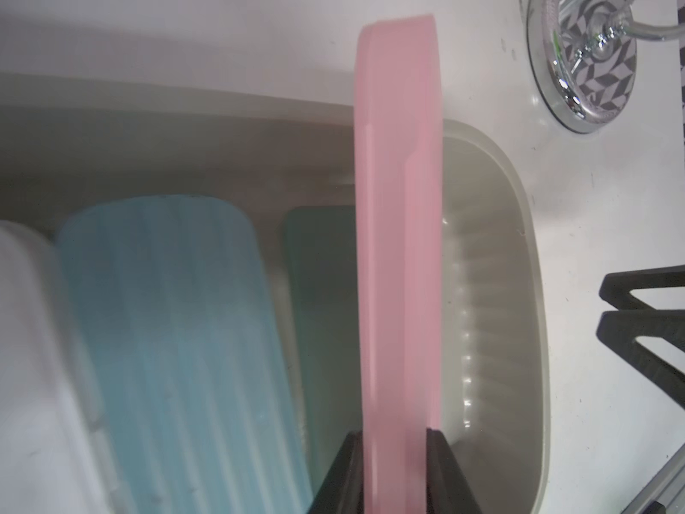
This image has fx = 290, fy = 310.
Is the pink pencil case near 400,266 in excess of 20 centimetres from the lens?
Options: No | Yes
No
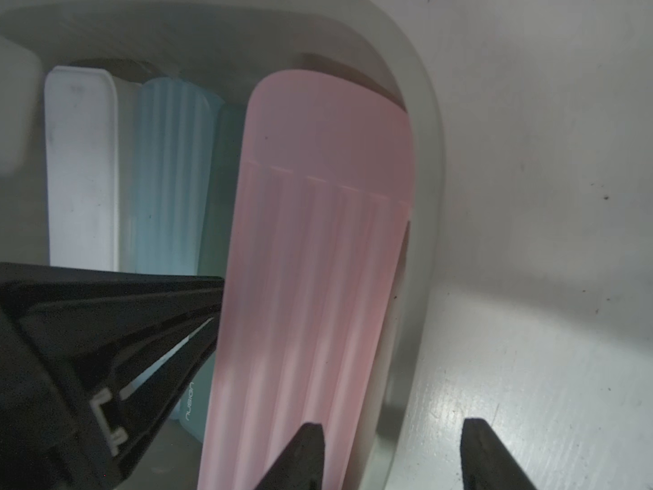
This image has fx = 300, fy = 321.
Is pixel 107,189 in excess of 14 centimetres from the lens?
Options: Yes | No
Yes
